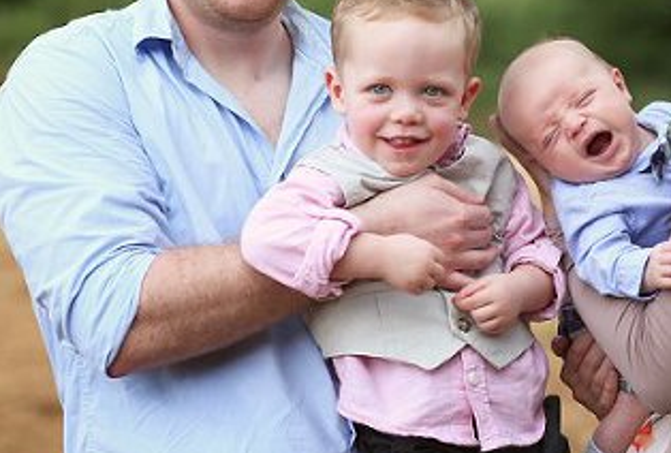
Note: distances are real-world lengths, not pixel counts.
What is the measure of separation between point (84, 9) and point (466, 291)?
17764 millimetres

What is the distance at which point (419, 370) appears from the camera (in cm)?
254

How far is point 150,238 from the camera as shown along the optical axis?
2.53m

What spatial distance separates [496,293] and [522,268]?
3.4 inches

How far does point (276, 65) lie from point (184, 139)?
24 centimetres

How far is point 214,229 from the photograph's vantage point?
8.71ft

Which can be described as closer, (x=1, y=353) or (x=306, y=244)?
(x=306, y=244)

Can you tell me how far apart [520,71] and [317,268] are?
0.46 meters

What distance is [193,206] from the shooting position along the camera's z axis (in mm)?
2655

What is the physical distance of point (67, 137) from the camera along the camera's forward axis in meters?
2.60

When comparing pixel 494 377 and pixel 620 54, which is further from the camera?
pixel 620 54

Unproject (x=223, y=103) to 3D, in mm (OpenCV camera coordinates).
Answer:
(-169, -186, 2707)

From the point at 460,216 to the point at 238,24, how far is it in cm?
52

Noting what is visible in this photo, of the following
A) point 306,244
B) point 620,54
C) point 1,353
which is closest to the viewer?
point 306,244

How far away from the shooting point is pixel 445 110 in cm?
253

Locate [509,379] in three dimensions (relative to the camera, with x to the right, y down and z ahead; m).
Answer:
(0.25, 0.22, 2.56)

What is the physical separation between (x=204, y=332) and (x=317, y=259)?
20cm

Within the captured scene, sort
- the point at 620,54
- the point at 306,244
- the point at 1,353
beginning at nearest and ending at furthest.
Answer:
the point at 306,244 < the point at 1,353 < the point at 620,54

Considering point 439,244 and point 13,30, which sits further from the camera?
point 13,30

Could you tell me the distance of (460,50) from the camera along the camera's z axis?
253 cm

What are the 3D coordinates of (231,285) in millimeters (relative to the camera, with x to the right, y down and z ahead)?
(-141, 80, 2461)

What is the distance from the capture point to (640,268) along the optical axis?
243cm

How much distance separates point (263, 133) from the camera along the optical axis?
2720 mm
